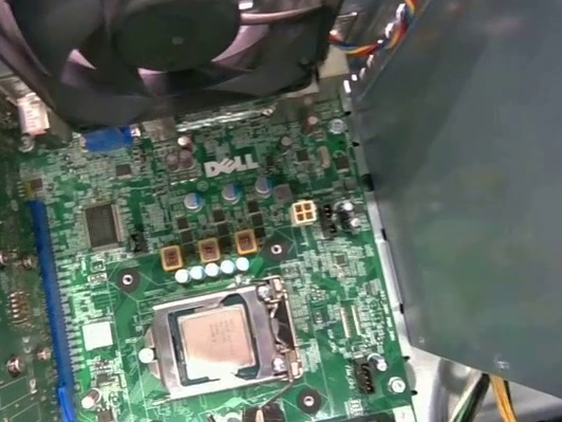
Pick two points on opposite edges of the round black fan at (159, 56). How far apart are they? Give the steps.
True size: about 10.0 cm
Endpoints: (3, 56), (323, 56)
Size in the image = 323 - 3 = 320 px
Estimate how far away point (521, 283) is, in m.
0.124
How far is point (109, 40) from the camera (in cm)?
11.6
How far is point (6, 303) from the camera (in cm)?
16.1
